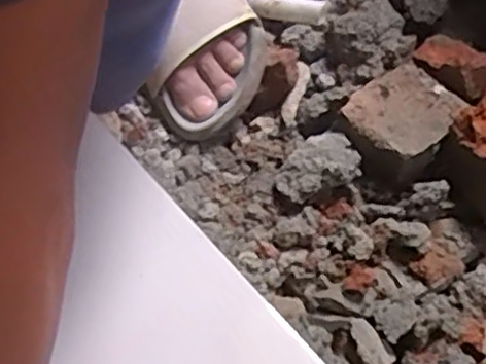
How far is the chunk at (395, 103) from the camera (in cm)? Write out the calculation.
Edge pixels: (362, 87), (437, 144)
Physical span: about 7.8 cm
Span in pixels = sqrt((437 - 362)^2 + (144 - 87)^2) = 94 px
Focal length: about 680 px
Distance from the camera = focal length * physical span / span in pixels = 680 * 7.8 / 94 = 56.4 cm
